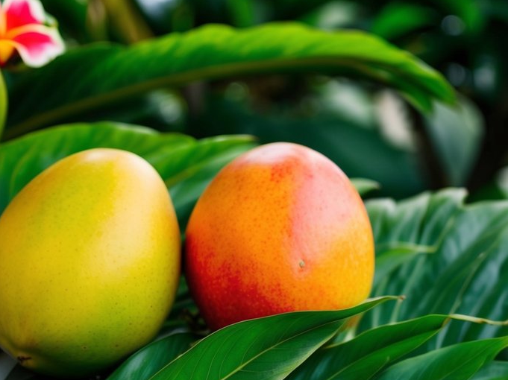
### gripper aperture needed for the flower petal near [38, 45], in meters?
about 0.021 meters

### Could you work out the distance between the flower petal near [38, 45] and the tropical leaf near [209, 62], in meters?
about 0.152 meters

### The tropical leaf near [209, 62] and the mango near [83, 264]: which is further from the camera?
the tropical leaf

